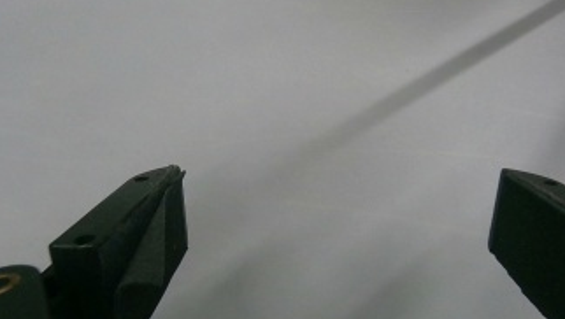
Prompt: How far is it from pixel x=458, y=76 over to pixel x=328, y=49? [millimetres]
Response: 56 mm

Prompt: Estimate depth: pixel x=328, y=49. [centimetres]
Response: 16.6 cm

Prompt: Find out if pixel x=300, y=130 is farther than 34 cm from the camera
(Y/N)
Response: N

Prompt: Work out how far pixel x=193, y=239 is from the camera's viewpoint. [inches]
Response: 4.9 in

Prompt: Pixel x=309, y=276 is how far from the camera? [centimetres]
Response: 11.8 cm

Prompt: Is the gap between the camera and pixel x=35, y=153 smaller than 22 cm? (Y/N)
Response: Y

